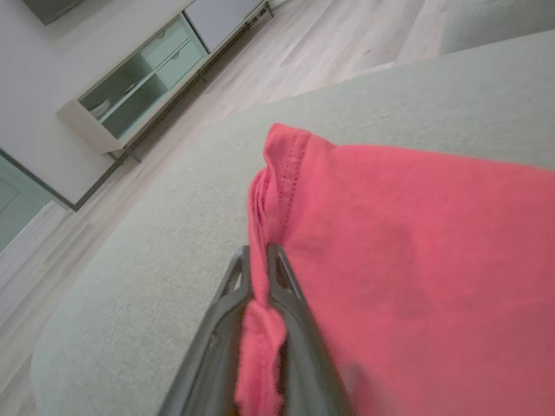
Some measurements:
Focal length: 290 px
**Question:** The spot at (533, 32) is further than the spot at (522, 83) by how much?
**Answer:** Just about 17.5cm.

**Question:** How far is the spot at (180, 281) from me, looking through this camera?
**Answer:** About 23.0cm.

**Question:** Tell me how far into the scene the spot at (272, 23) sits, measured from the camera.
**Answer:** Its depth is about 260.2cm.

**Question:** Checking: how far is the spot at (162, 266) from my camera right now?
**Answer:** Looks like 25.8cm.

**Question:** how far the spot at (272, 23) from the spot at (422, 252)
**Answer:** About 297.0cm, straight-line.

